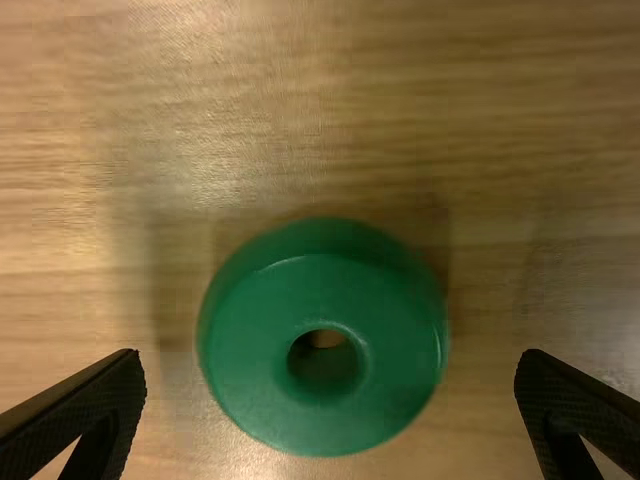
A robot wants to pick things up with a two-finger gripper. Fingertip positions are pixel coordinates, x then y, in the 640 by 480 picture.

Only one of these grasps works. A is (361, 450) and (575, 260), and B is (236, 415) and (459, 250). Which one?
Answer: B

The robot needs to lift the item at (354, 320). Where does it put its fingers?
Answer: [[160, 327], [477, 316]]

